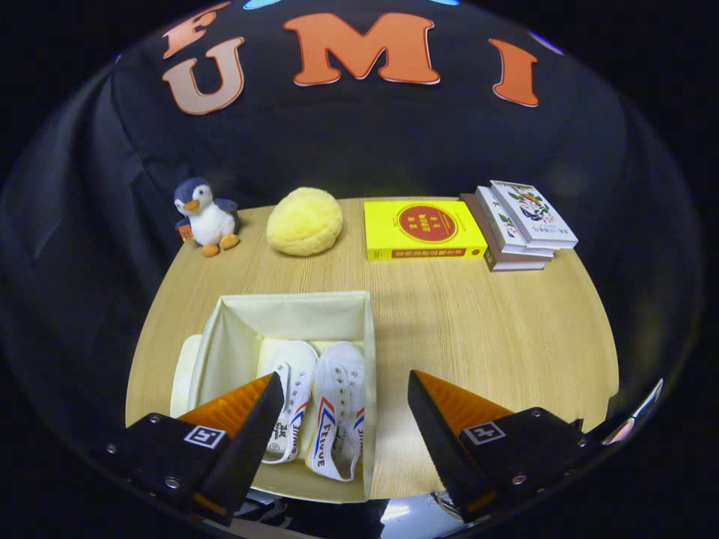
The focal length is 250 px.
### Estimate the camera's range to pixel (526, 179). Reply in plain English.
The distance between the lens and pixel (526, 179) is 62.3 cm.

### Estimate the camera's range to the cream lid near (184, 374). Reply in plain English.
The distance between the lens and the cream lid near (184, 374) is 34.1 cm.

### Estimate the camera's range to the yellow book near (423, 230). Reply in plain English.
The distance between the lens and the yellow book near (423, 230) is 53.3 cm.

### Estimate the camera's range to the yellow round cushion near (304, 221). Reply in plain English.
The distance between the lens and the yellow round cushion near (304, 221) is 47.1 cm.

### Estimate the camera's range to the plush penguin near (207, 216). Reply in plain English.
The distance between the lens and the plush penguin near (207, 216) is 50.7 cm.

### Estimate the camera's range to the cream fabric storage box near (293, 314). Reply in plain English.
The distance between the lens and the cream fabric storage box near (293, 314) is 30.7 cm.

